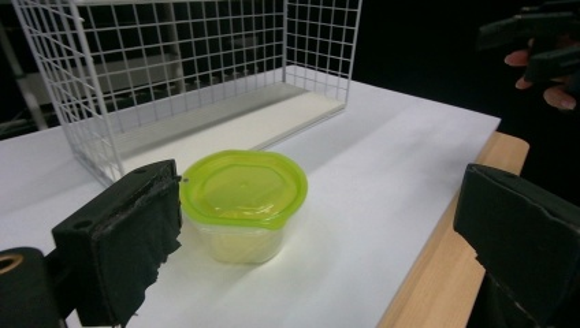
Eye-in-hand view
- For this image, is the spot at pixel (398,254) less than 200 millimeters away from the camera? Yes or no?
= No
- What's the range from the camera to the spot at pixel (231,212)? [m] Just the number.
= 0.215
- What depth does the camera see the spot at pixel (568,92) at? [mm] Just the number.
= 312
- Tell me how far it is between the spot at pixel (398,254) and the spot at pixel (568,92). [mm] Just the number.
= 256
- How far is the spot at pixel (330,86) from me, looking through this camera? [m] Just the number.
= 0.639
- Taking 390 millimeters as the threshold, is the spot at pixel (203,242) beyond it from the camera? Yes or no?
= No
